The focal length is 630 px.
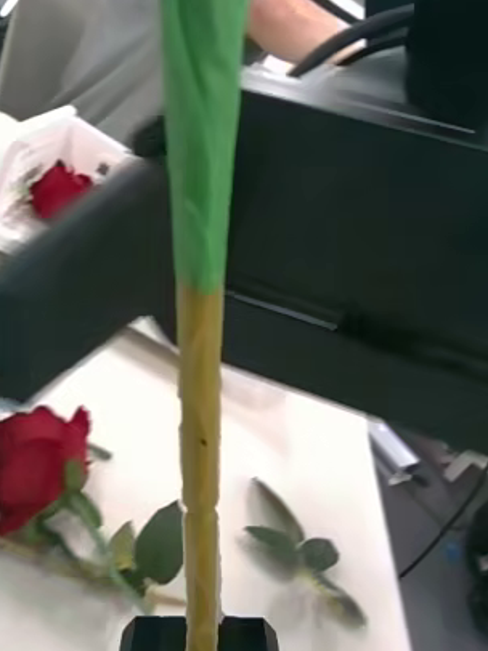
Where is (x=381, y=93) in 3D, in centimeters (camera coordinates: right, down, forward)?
(3.1, -5.2, 14.3)

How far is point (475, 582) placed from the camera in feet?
7.081

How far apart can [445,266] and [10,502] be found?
1.077 ft

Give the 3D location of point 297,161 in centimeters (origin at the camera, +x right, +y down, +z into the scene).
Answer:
(1.0, -3.0, 11.7)

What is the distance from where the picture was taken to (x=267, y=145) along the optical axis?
4.62 inches

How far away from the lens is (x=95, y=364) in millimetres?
594

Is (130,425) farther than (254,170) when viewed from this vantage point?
Yes

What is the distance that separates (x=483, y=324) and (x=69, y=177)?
0.688 m

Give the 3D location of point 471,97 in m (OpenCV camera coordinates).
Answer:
(0.051, -0.052, 0.145)

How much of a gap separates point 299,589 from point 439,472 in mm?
2502

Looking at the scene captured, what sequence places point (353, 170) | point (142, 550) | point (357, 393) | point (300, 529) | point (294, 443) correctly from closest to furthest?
point (353, 170)
point (357, 393)
point (142, 550)
point (300, 529)
point (294, 443)

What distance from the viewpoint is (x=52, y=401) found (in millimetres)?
513

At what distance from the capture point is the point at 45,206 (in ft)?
2.411

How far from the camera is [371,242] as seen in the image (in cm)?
12.0

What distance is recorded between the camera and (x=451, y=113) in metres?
0.137

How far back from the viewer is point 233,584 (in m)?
0.471

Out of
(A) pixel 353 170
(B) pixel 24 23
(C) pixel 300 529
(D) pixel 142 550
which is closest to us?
(A) pixel 353 170

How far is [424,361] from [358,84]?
0.067 meters

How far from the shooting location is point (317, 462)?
0.696m

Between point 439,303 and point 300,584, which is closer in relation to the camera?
point 439,303

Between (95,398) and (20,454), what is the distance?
0.600 feet

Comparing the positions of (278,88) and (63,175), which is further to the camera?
(63,175)

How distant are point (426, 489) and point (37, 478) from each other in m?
2.475
